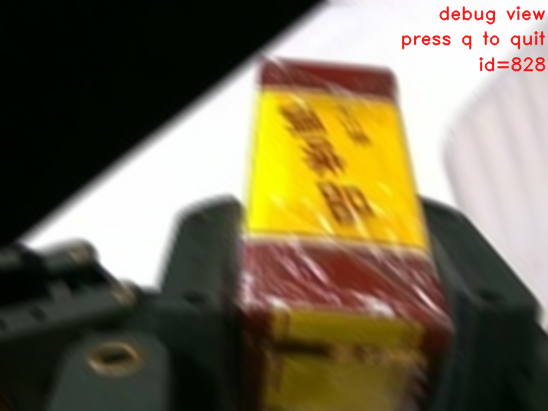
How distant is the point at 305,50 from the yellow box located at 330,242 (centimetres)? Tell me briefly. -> Roughly 49.9 centimetres.
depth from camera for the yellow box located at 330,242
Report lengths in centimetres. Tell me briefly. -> About 8.8 centimetres from the camera.
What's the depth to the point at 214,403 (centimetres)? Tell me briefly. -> Approximately 7.8 centimetres.
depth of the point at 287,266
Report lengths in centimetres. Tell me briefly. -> The depth is 8.3 centimetres.
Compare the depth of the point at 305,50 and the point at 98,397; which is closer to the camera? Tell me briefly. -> The point at 98,397 sits closer.
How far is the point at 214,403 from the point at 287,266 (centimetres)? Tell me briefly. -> It comes to 1.9 centimetres.
